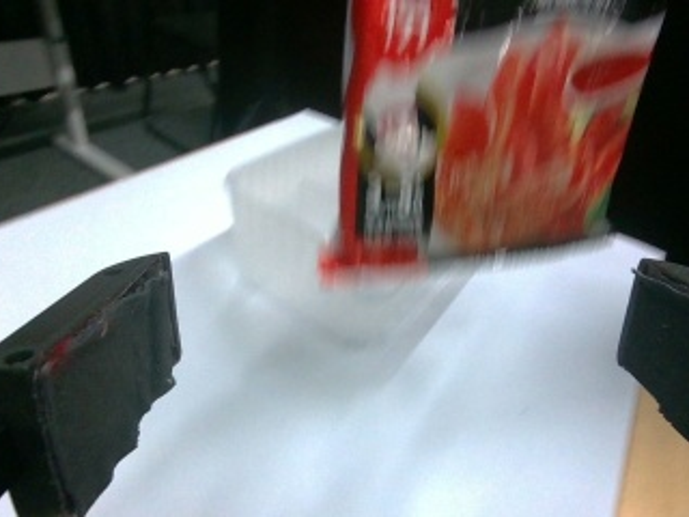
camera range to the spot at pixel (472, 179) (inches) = 8.3
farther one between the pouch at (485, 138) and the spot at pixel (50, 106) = spot at pixel (50, 106)
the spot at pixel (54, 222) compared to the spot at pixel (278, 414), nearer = spot at pixel (278, 414)
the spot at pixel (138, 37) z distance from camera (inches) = 91.6
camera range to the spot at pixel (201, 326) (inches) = 13.7
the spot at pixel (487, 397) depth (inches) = 12.9
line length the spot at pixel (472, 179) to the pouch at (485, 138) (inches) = 0.8
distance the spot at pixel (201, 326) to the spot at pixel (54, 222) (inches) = 7.5
